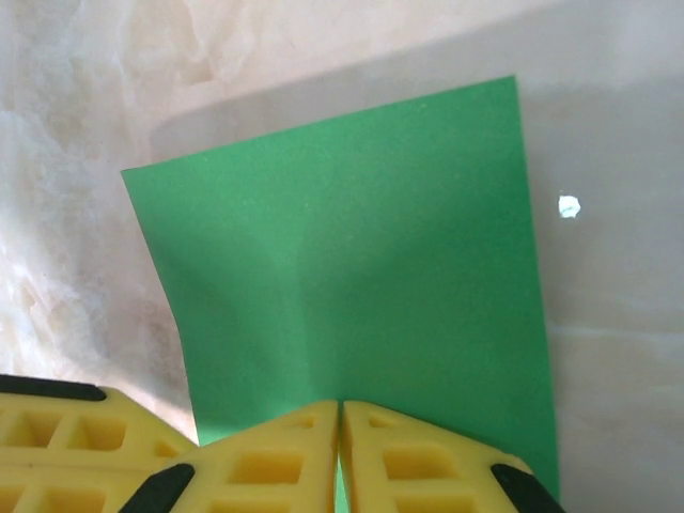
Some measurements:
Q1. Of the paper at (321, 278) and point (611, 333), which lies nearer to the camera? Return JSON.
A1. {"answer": "point (611, 333)"}

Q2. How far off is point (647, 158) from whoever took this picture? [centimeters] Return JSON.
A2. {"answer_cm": 5.5}

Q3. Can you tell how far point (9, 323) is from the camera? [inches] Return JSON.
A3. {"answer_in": 7.8}

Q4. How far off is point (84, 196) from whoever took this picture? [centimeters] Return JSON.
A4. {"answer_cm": 13.7}

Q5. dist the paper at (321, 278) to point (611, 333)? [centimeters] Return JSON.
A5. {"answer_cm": 5.1}

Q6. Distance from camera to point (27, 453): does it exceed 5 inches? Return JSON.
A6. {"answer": false}

